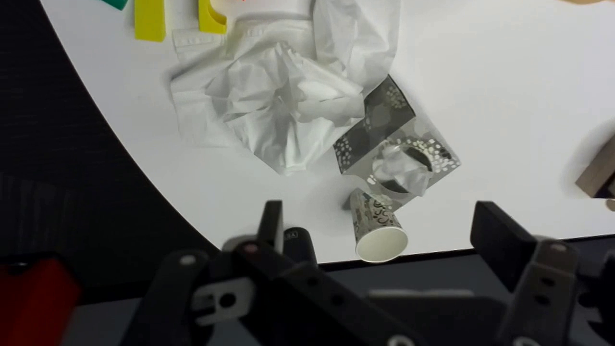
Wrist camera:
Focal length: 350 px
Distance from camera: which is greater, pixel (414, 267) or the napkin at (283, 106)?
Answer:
pixel (414, 267)
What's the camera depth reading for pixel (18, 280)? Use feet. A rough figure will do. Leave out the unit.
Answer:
5
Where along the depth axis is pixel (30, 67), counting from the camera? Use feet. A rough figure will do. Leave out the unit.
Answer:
4
